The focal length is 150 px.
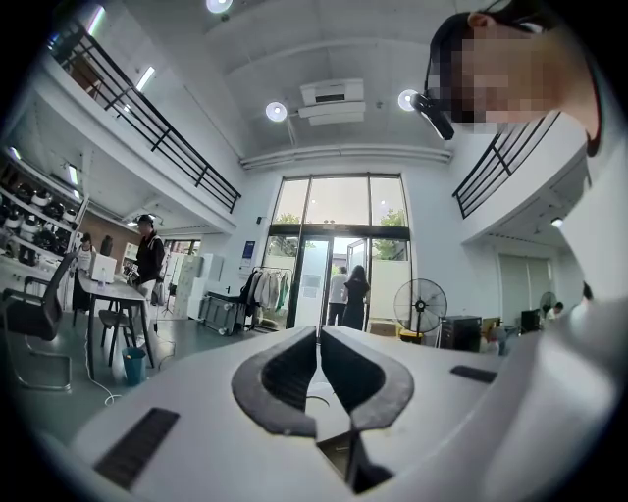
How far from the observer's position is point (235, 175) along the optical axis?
3932mm

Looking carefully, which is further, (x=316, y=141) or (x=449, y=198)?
(x=316, y=141)

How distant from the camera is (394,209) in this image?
3362 millimetres

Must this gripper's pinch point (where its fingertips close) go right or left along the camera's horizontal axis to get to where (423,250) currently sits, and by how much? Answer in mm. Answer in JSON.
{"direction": "right", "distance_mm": 2231}

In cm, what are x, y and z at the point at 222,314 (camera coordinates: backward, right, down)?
(-266.7, -198.1, 134.0)

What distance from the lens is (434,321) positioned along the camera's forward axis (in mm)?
1607

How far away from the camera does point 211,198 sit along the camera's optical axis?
326.2 centimetres

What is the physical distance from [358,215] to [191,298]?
4.653 metres

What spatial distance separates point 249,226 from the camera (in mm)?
3782

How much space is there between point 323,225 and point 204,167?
334.8cm

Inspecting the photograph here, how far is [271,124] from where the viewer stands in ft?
12.046

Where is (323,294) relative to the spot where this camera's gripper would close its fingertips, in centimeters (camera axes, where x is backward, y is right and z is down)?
(-303.6, 14.6, 90.6)

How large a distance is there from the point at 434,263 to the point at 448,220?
1.187 meters

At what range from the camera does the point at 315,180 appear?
13.603 ft

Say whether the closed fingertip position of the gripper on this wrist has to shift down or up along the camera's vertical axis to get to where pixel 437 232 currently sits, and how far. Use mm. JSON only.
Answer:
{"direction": "up", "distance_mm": 454}

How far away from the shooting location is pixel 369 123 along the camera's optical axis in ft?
10.834

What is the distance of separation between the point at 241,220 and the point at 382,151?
427.3cm

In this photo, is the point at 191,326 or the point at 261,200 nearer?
the point at 191,326

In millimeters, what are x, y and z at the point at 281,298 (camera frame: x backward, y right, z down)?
(-2913, -722, 984)

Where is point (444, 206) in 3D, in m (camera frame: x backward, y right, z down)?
(-2.832, 3.086, -1.080)

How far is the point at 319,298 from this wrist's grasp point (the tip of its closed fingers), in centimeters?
318.7

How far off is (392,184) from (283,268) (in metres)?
3.617

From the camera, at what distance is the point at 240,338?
2472mm

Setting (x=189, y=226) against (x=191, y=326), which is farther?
(x=189, y=226)

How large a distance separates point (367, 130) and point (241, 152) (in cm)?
393.9
